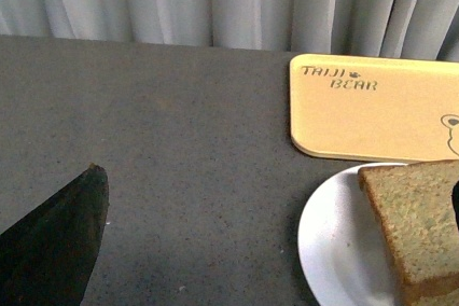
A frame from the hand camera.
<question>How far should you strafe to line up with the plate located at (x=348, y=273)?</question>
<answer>Should be 3.1 in to the right.</answer>
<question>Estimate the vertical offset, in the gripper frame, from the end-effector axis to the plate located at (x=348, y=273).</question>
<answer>Move 9.0 in down.</answer>
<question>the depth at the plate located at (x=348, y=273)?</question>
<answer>Depth: 13.6 in.</answer>
